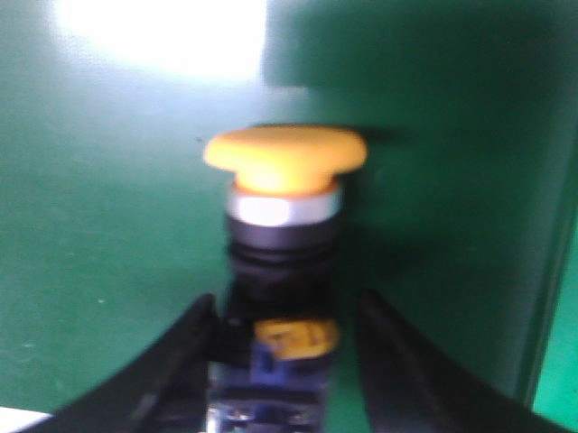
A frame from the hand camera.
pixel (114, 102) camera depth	12.7 cm
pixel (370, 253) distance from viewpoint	13.6 cm
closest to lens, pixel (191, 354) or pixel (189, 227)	pixel (191, 354)
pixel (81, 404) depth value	6.8 cm
